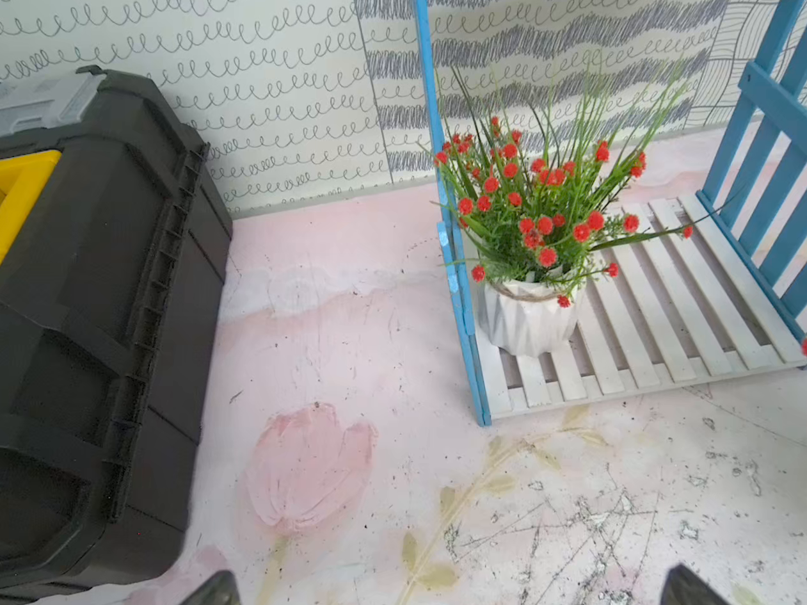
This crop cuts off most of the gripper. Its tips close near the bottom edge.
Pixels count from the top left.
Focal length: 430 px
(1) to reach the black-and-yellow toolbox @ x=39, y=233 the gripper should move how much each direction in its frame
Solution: Left: 26.4 cm; up: 2.6 cm; forward: 21.5 cm.
